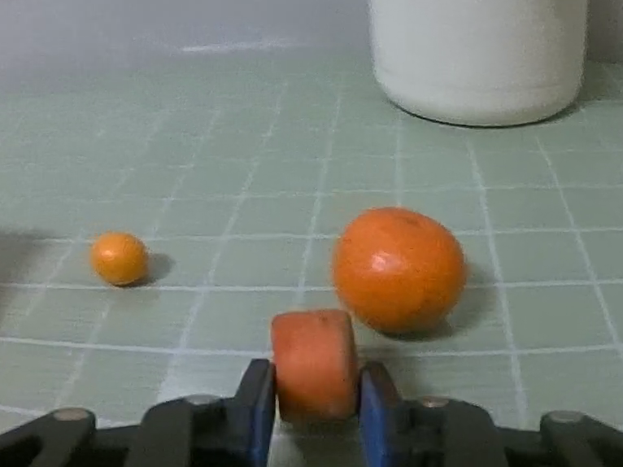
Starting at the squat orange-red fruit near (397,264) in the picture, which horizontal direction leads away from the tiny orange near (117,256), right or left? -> right
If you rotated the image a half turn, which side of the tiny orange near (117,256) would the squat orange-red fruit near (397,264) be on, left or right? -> left
